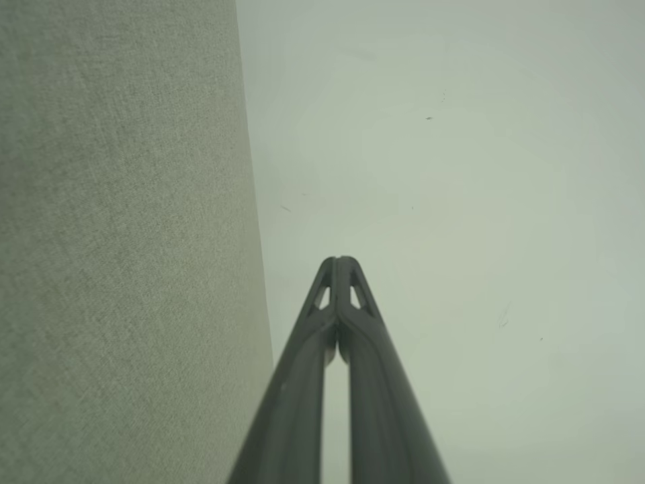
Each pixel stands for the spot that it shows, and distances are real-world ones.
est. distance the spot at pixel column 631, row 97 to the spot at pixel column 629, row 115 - 2.5cm
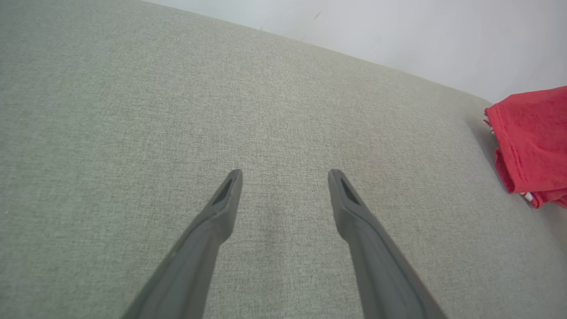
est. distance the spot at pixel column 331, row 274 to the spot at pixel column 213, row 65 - 22.5cm
